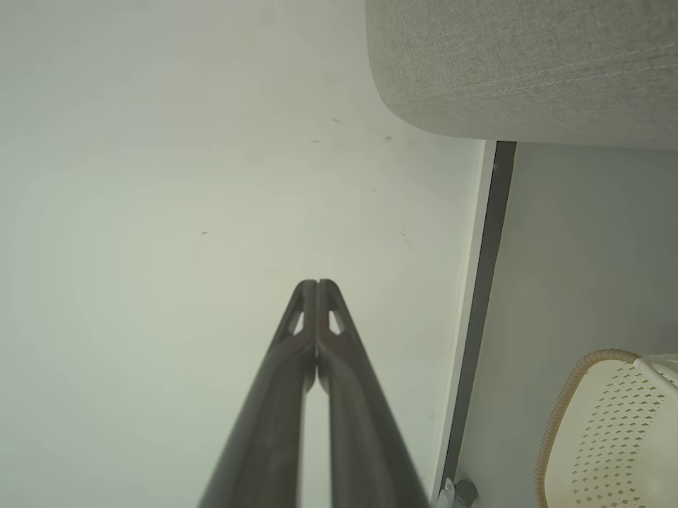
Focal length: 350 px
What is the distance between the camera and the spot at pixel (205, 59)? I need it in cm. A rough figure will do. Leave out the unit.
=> 53
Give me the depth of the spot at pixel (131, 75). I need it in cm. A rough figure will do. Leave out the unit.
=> 52
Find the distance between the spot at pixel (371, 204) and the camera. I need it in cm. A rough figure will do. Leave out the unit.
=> 64
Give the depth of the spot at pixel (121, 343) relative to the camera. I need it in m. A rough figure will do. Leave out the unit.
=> 0.66
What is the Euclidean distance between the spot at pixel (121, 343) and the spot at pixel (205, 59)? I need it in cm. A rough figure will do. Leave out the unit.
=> 54
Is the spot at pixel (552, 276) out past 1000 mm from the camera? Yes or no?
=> no
